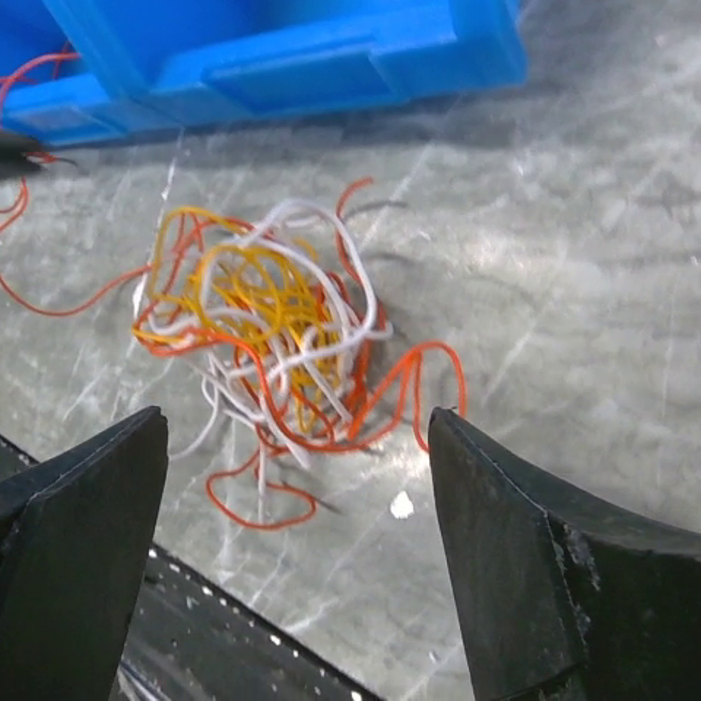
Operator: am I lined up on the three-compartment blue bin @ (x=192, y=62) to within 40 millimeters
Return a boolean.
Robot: False
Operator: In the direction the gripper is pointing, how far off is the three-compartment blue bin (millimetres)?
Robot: About 142 millimeters
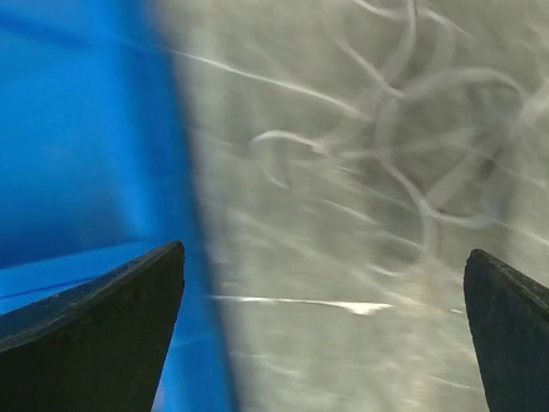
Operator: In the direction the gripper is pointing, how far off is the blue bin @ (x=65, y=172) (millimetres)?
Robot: About 135 millimeters
